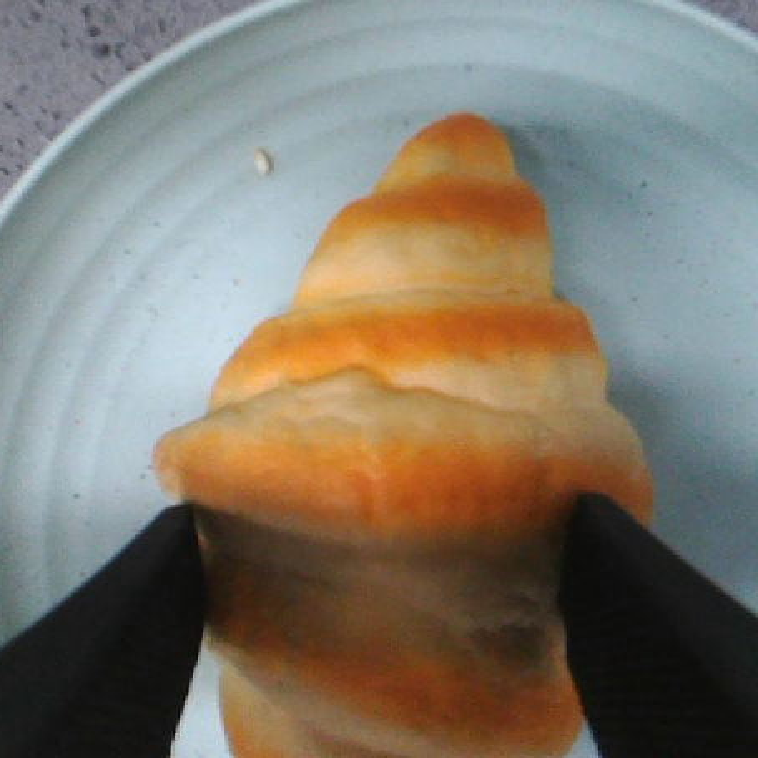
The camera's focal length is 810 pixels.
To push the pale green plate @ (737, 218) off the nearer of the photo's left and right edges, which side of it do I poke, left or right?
left

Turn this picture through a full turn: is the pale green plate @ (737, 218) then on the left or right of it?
right

